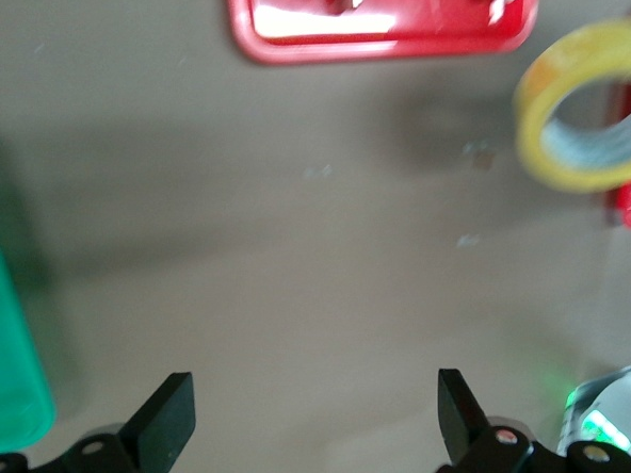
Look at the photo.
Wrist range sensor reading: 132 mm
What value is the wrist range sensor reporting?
132 mm
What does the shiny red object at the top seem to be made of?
Glossy plastic, it seems
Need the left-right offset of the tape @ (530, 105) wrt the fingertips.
16 centimeters right.
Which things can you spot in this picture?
A shiny red object, a yellow ring-shaped roll, a green object, black gripper parts and a pale item with a green glow are on or above a grey surface.
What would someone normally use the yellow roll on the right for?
Sticking or sealing things
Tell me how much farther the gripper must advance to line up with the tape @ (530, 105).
18 centimeters.
